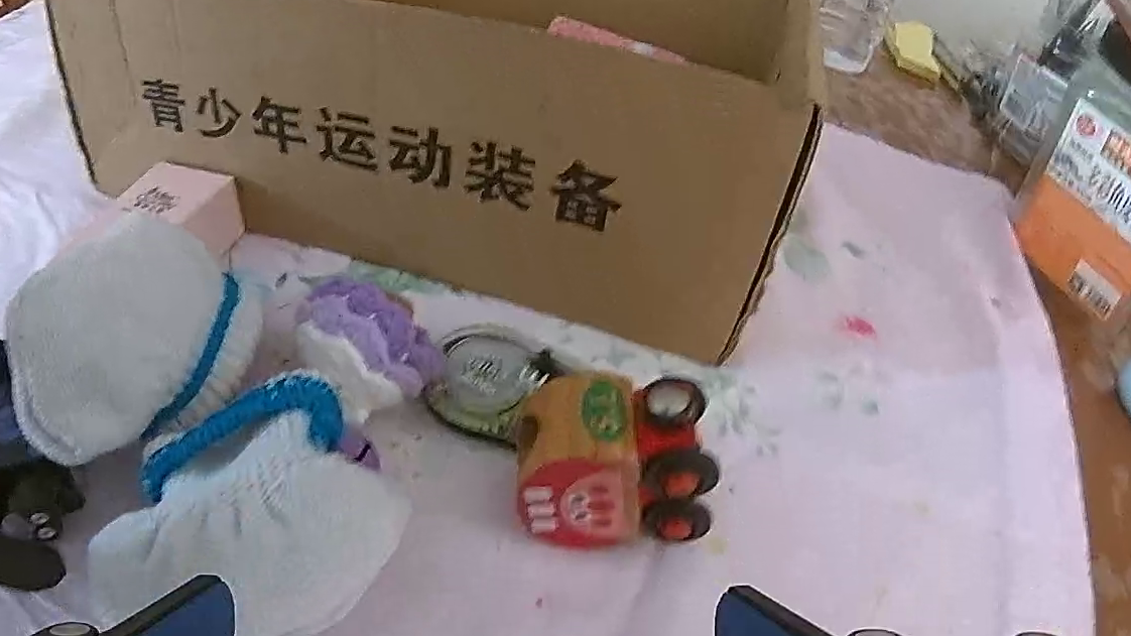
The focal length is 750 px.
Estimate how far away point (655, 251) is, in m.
0.230
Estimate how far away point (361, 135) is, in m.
0.236
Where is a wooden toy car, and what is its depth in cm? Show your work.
Position in the image: (612, 462)
Endpoints: (518, 460), (715, 460)
Span in pixels = 715 - 518 = 197 px
Physical span ≈ 4.9 cm
Depth = focal length * physical span / span in pixels = 750 * 4.9 / 197 = 18.7 cm
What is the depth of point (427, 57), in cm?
20.6
